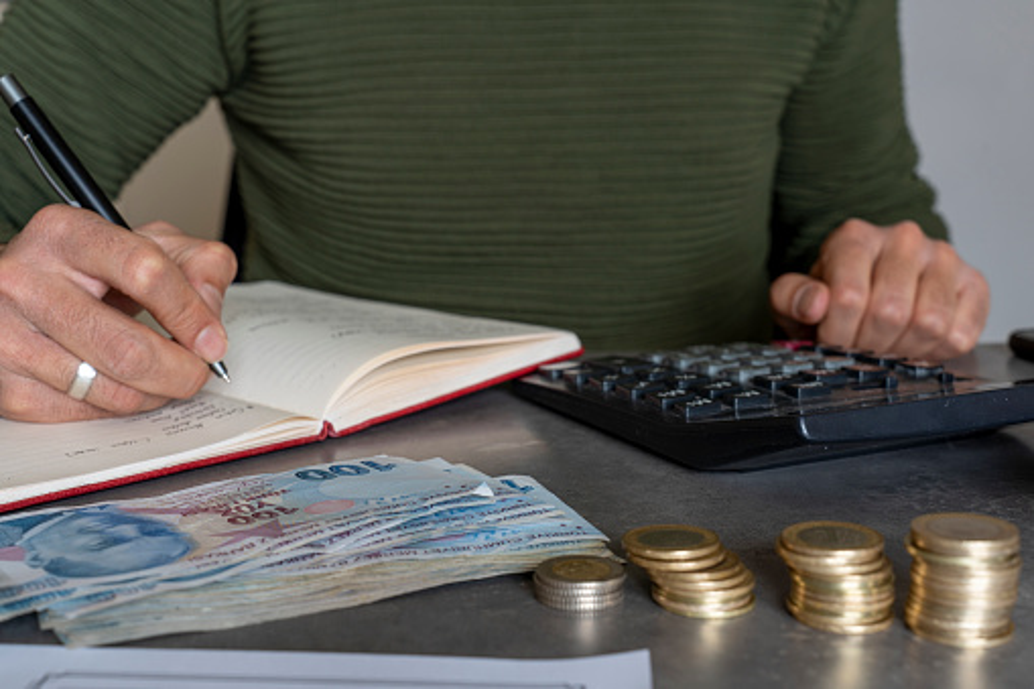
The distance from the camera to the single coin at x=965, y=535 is 39.1 centimeters.
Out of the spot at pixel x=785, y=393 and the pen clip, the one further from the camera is the pen clip.
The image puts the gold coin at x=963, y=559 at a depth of 38.7 centimeters.
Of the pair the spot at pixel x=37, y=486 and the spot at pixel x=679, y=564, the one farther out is the spot at pixel x=37, y=486.
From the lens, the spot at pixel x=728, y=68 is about 80.6 centimeters away.
